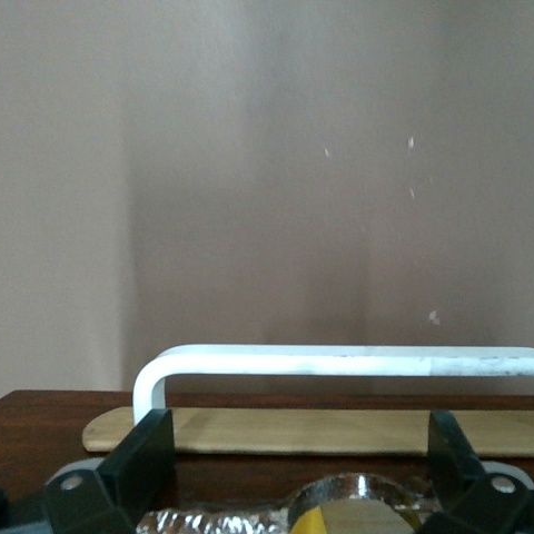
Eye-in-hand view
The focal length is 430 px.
Are my finger tips less than 2 cm off from the handle? Return a boolean. Answer: false
